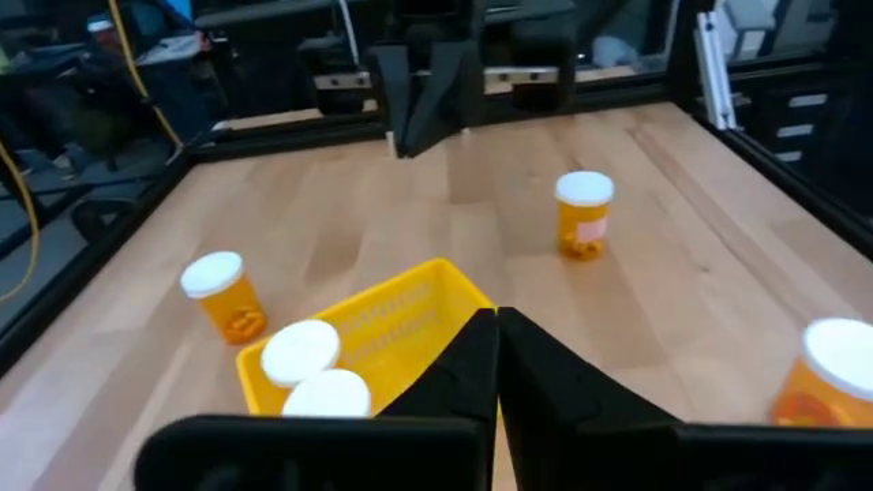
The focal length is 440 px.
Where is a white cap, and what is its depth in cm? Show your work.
Location: (332, 396)
Edge pixels: (291, 393), (368, 393)
Size in the image = 368 − 291 = 77 px
Physical size ≈ 4.0 cm
Distance = focal length × physical size / size in the image = 440 × 4.0 / 77 = 22.9 cm
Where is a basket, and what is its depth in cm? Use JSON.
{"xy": [398, 322], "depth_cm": 31.9}
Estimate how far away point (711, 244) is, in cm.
37.9
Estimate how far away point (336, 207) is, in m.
0.509
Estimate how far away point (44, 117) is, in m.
2.847
